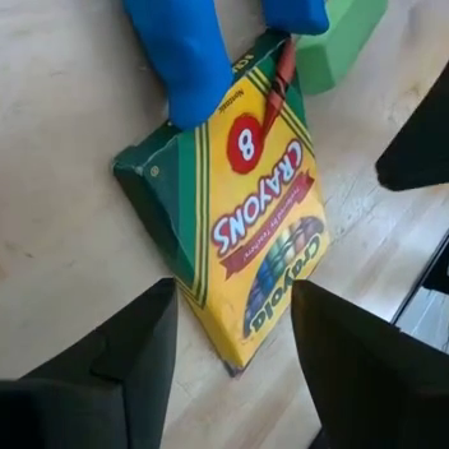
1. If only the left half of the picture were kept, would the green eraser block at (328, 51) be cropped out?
yes
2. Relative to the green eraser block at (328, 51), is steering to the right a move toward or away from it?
toward
